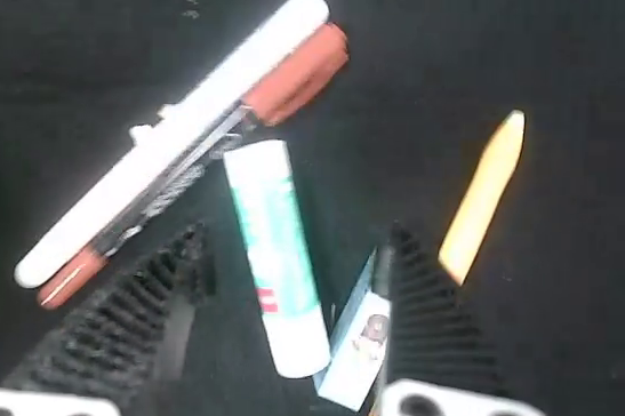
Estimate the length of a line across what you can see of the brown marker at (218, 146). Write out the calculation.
Actual size ~ 14.7 cm
Edges: (40, 303), (345, 37)
Size in the image = sqrt((345 - 40)**2 + (303 - 37)**2) = 405 px
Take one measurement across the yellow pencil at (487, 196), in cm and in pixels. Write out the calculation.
Actual size ~ 1.2 cm
Edges: (468, 188), (499, 202)
Size in the image = sqrt((499 - 468)**2 + (202 - 188)**2) = 34 px
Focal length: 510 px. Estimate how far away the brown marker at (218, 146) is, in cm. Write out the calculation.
Depth = focal length * actual size / size in the image = 510 * 14.7 / 405 = 18.5 cm
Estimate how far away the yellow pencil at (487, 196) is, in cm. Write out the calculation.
Depth = focal length * actual size / size in the image = 510 * 1.2 / 34 = 18.0 cm
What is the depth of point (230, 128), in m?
0.19
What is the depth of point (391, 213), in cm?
19.1
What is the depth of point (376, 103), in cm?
18.8
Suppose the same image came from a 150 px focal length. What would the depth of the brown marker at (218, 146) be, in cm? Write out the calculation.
Depth = focal length * actual size / size in the image = 150 * 14.7 / 405 = 5.4 cm
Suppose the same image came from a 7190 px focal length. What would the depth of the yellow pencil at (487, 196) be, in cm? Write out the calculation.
Depth = focal length * actual size / size in the image = 7190 * 1.2 / 34 = 253.8 cm
